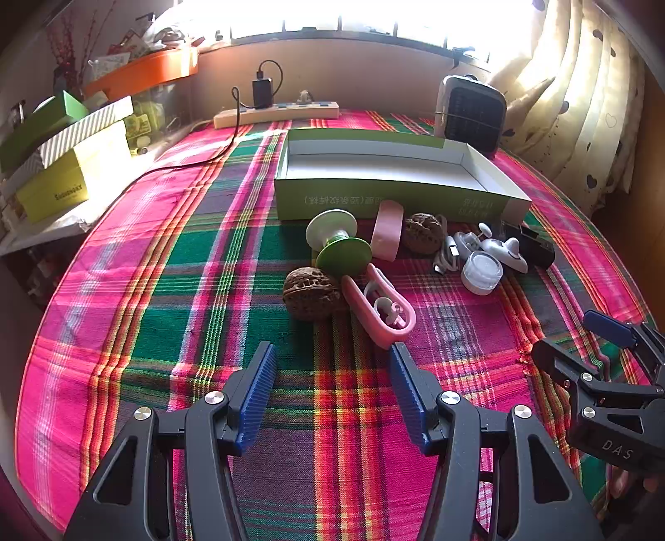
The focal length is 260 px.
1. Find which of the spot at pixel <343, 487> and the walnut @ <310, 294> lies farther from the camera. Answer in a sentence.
In this photo, of the spot at pixel <343, 487> and the walnut @ <310, 294>, the more distant one is the walnut @ <310, 294>.
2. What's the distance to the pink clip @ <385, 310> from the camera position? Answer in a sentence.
Measured from the camera, the pink clip @ <385, 310> is 5.1 in away.
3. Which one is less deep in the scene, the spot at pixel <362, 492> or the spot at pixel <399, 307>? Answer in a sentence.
Looking at the spot at pixel <362, 492> and the spot at pixel <399, 307>, what sits nearer the lens is the spot at pixel <362, 492>.
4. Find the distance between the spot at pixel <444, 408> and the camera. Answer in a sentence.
The spot at pixel <444, 408> lies at roughly 2.8 in from the camera.
